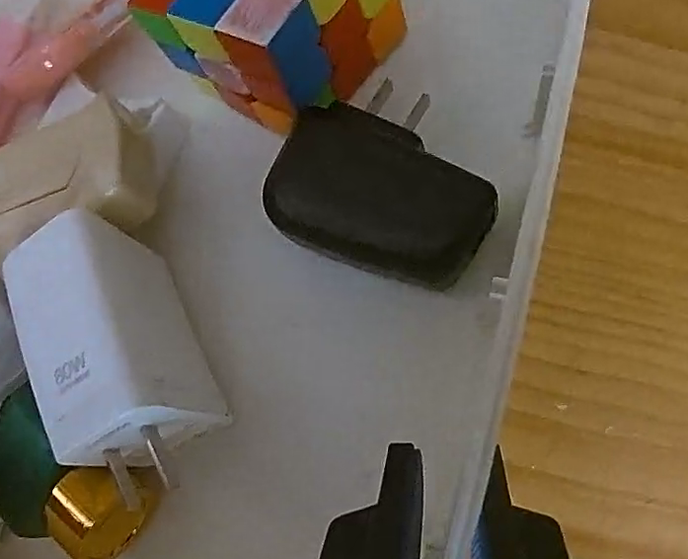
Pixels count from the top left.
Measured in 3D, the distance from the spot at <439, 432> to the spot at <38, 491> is 4 in.
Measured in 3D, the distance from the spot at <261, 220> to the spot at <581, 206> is 4 in.
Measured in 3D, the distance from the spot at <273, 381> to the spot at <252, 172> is 3 in.
